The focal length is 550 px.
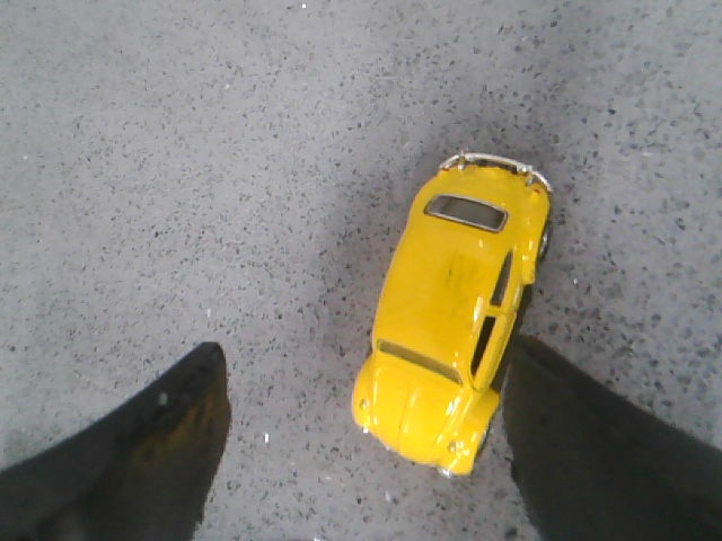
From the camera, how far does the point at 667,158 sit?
18.6 cm

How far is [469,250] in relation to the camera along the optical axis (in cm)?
17.2

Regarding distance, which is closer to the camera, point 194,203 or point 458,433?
point 458,433

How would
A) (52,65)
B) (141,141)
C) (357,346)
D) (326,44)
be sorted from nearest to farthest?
(357,346), (326,44), (141,141), (52,65)

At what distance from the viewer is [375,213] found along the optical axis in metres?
0.225

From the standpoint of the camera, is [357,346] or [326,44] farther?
[326,44]

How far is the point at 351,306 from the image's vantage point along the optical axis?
225mm

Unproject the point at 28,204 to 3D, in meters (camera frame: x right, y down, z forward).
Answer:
(-0.183, -0.024, 0.309)

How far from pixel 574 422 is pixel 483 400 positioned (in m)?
0.101

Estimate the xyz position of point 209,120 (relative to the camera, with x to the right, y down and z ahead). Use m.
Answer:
(-0.073, -0.061, 0.266)

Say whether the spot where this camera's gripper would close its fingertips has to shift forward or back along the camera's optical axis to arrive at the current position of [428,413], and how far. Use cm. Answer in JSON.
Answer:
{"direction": "forward", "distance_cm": 6.4}

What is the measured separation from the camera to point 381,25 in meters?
0.235

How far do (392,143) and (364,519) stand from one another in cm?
14.6

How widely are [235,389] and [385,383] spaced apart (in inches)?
3.28

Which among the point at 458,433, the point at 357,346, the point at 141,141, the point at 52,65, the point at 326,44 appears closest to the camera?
the point at 458,433

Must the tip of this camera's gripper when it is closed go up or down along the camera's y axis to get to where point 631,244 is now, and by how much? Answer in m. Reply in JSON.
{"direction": "up", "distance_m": 0.034}

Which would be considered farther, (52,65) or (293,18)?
(52,65)

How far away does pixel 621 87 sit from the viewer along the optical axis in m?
0.194

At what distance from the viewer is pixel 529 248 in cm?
17.8

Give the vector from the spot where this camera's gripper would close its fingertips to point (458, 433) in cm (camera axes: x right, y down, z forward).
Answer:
(3.1, 2.6, 6.2)

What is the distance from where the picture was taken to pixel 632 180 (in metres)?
0.189

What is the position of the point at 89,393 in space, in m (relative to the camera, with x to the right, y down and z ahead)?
(-0.133, 0.071, 0.273)

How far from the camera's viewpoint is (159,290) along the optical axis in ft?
0.868

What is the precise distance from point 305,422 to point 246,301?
0.058 metres

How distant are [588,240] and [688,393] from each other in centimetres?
5.6

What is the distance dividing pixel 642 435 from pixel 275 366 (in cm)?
17.7

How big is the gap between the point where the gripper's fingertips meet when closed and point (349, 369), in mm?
106
